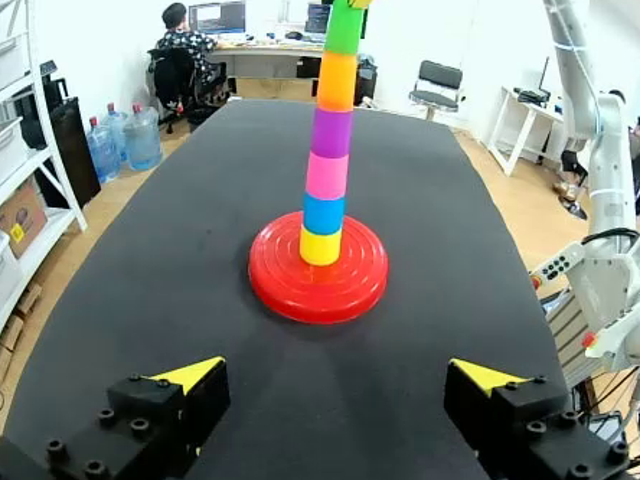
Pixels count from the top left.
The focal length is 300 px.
**Find the real distance, not the image one, between the point at (402, 343) and the point at (267, 92). Answer in mm.**
about 1234 mm

**How far is the point at (402, 343) from me, looking through this camera? Answer in mm.**
about 308 mm

**If I'm looking through this camera, how far away is the point at (110, 56)? Answer in mm.**
about 1468 mm

